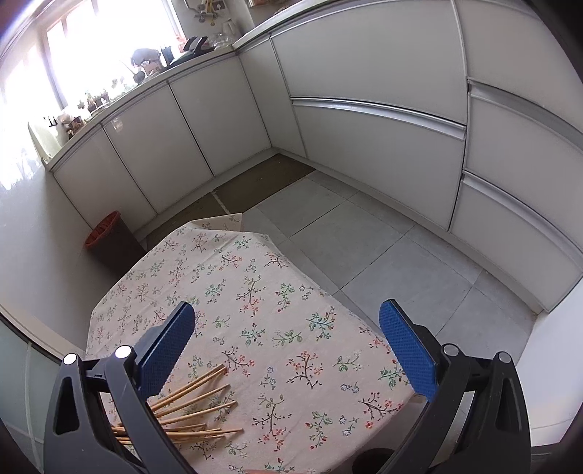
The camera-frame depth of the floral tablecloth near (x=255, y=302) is 373 mm.
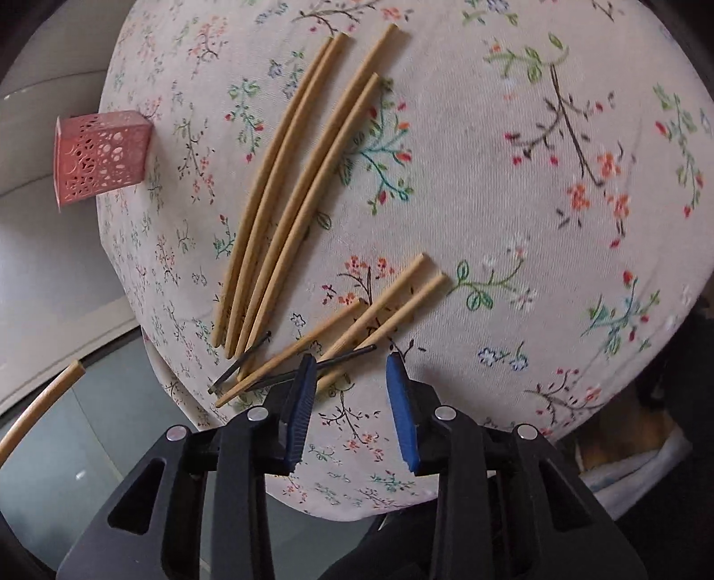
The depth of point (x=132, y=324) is 367 mm.
